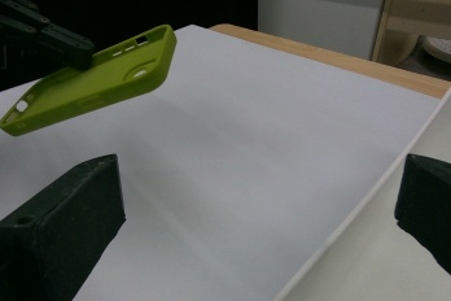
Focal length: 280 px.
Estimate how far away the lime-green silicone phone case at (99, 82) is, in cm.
23.0
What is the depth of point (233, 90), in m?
0.43
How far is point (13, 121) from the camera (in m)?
0.23
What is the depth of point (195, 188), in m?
0.28
